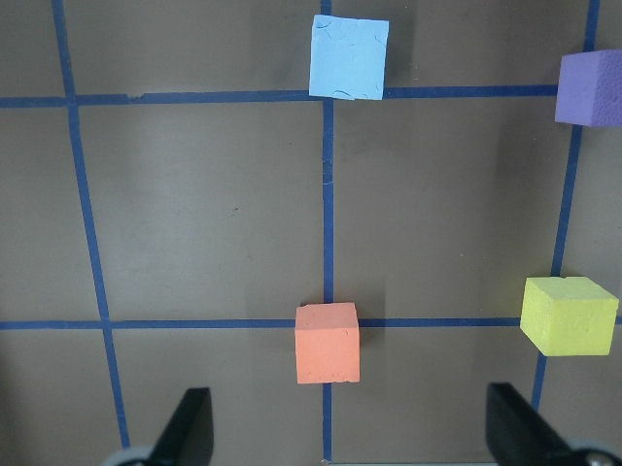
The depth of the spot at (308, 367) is 17 inches.
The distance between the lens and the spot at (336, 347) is 17 inches.
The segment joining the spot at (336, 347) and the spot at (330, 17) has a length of 11 inches.
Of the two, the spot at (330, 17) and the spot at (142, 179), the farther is the spot at (142, 179).
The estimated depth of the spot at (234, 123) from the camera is 17 inches.
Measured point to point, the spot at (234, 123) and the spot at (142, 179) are 4 inches apart.
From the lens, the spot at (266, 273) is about 19 inches away.
